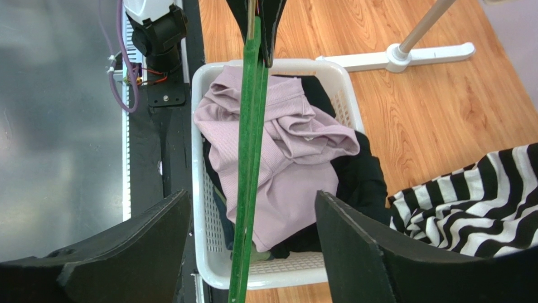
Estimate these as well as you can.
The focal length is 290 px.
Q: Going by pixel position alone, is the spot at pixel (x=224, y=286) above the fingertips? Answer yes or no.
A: No.
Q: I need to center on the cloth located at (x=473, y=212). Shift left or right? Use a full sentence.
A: In this image, the cloth located at (x=473, y=212) sits on the gripper's right.
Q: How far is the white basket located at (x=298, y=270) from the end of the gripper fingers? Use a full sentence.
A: The gap from the gripper tips to the white basket is around 11.0 inches.
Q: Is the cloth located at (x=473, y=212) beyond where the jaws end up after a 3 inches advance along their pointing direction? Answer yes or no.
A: yes
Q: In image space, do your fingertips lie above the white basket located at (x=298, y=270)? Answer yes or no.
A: Yes.
